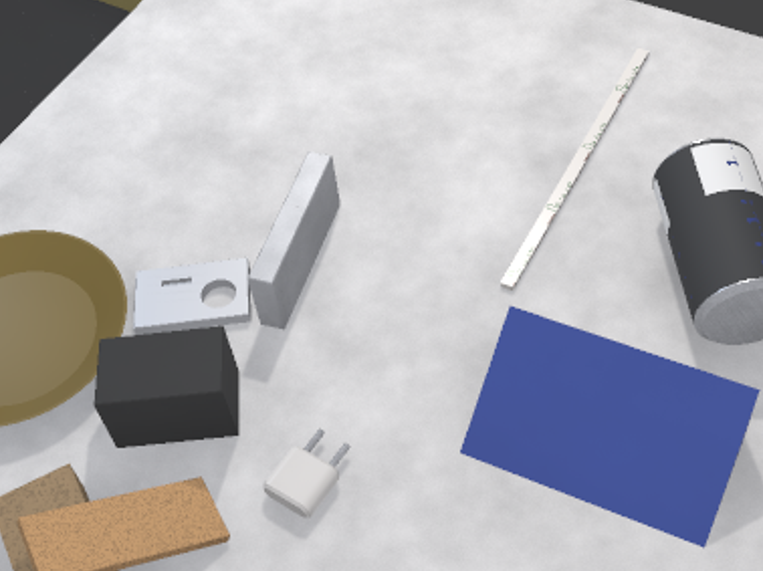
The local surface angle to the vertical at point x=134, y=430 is 0°.
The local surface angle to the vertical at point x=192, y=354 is 90°.
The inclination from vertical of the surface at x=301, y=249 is 1°.
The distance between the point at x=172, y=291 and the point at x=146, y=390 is 0.12 m.
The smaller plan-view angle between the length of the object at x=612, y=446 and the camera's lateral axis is 26°.
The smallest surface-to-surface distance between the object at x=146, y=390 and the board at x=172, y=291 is 0.04 m.
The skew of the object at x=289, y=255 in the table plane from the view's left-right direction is 72°.
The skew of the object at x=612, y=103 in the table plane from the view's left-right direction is 62°.
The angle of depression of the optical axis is 53°.
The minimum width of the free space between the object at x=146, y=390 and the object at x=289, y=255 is 0.04 m.
